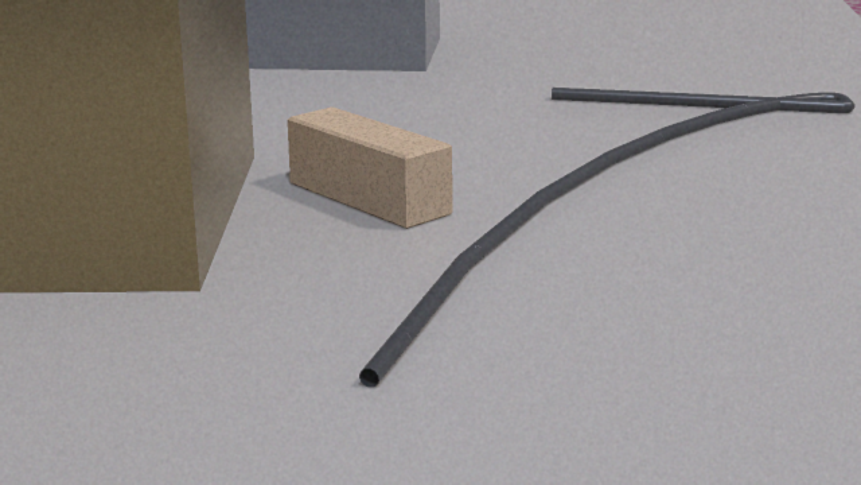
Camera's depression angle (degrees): 21°
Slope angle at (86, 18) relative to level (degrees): 90°
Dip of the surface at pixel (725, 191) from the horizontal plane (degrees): 0°
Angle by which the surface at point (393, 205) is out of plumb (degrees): 0°
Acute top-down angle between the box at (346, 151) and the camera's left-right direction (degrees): 48°
